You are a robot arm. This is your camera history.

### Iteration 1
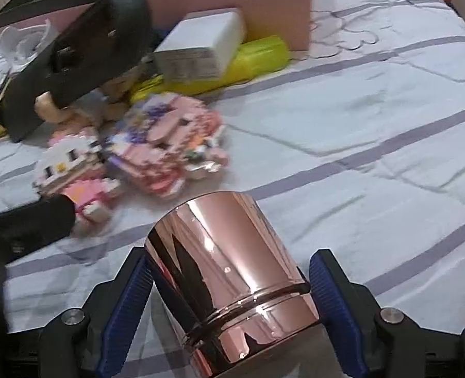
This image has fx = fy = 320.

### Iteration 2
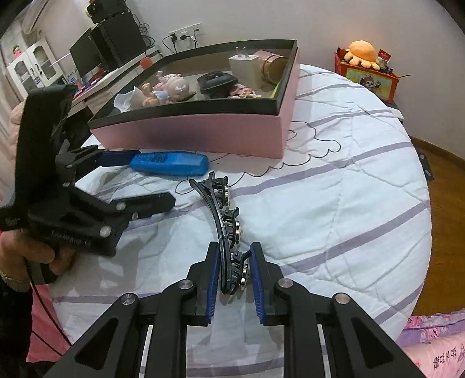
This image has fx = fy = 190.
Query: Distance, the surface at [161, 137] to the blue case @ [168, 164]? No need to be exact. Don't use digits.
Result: forty-two millimetres
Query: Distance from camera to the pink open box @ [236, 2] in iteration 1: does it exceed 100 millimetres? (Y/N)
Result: Y
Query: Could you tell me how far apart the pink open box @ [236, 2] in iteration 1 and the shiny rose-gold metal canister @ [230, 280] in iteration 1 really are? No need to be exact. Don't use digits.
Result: one hundred sixty-seven millimetres
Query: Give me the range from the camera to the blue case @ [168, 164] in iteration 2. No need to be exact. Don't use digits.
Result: one hundred seventy-four millimetres
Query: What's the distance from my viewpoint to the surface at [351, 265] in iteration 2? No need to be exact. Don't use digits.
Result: ninety-nine millimetres
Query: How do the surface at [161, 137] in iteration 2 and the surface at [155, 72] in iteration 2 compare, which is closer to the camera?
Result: the surface at [161, 137] in iteration 2
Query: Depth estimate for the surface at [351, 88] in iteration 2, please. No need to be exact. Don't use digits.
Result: two hundred nine millimetres
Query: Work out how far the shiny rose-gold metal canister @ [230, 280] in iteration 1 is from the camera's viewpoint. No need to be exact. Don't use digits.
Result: eighty-six millimetres
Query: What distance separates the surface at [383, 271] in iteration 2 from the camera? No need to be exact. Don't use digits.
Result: eighty-nine millimetres
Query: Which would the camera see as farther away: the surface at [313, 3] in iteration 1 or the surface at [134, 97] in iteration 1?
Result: the surface at [313, 3] in iteration 1
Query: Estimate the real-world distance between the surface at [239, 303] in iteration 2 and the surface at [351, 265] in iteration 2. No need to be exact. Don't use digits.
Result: seventy-seven millimetres
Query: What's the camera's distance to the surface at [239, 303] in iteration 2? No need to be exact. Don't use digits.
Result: one hundred three millimetres
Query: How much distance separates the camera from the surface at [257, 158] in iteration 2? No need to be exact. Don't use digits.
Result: one hundred sixty-nine millimetres
